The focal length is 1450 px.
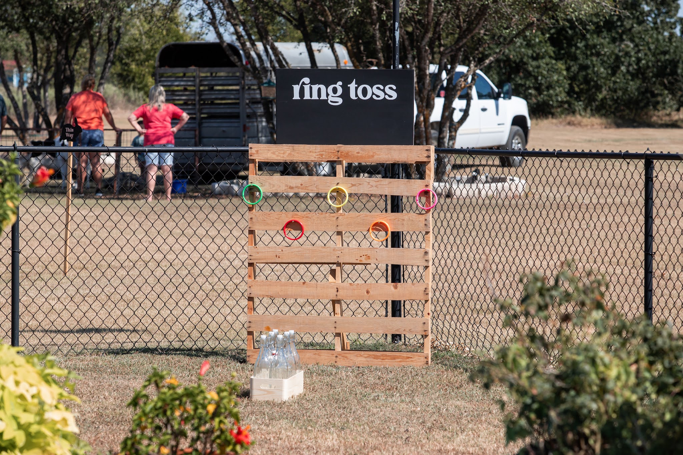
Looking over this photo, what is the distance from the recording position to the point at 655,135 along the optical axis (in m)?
55.8

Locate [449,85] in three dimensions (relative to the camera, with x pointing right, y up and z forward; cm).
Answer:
(185, 243, 2475)

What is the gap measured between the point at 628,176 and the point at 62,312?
18.6 m

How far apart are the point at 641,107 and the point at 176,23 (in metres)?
40.1

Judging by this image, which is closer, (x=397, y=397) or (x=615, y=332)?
(x=615, y=332)

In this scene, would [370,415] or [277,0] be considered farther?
[277,0]

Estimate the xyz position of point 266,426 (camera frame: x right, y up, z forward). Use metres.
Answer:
(-0.38, -1.01, 7.33)

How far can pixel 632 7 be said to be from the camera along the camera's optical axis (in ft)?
215

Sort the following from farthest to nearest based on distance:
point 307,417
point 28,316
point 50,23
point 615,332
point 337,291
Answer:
point 50,23 > point 28,316 > point 337,291 > point 307,417 > point 615,332

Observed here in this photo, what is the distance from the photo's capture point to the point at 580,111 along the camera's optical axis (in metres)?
67.4

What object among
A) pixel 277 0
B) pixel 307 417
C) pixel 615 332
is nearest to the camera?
pixel 615 332

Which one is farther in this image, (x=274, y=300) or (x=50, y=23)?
(x=50, y=23)

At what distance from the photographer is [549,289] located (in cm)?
424

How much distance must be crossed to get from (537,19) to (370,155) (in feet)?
46.9

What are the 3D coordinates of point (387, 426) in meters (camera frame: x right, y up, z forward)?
(0.23, -1.02, 7.41)

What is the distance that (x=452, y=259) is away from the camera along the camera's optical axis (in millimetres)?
15031

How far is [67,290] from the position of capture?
13086 mm

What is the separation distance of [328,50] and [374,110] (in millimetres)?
19874

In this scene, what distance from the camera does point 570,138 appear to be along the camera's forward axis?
52.5 meters

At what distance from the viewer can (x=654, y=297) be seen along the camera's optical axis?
12.9 m

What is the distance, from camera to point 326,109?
9336 mm

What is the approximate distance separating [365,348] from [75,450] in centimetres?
540

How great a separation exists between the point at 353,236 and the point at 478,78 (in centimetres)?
1858
